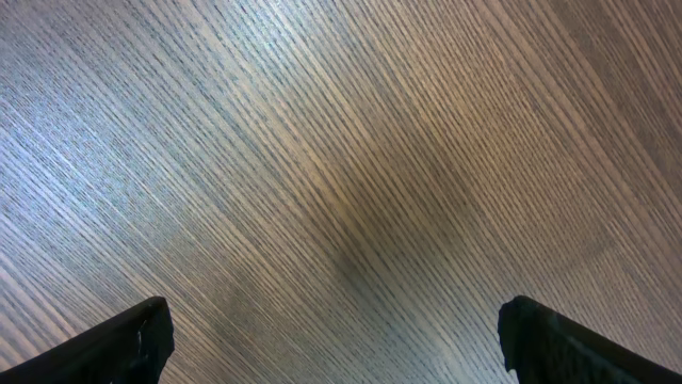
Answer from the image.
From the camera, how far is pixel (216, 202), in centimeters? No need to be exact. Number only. 15
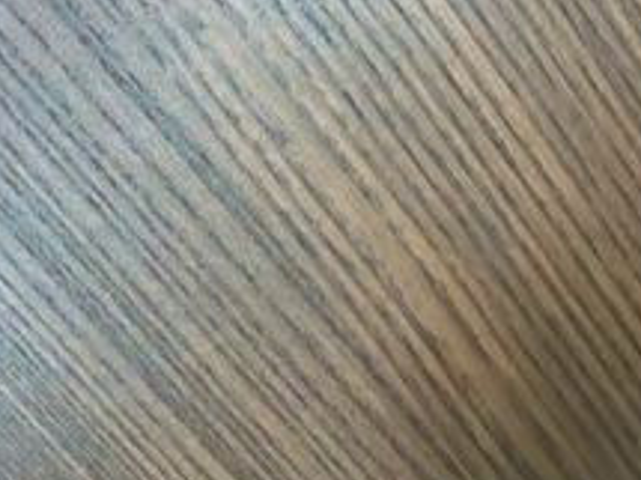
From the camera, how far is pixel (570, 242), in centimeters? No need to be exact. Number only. 14
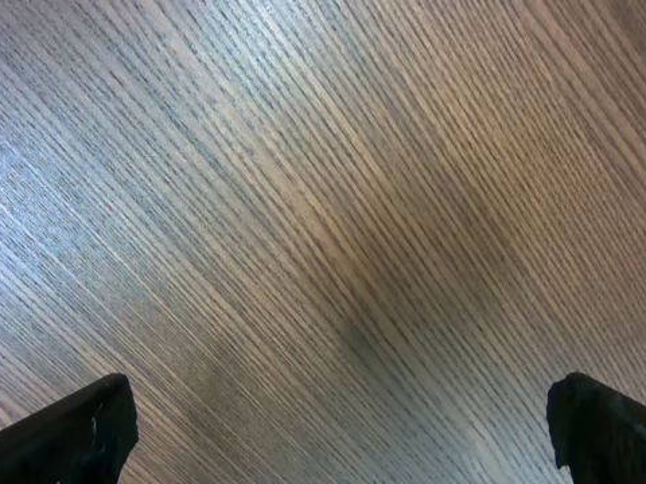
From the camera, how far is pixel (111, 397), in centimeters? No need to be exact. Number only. 9
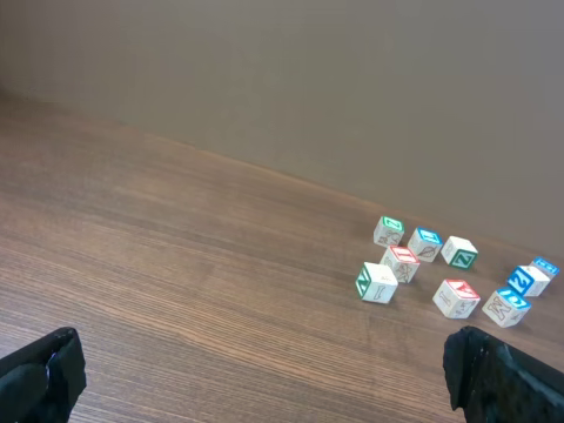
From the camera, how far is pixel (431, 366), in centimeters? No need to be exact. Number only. 35
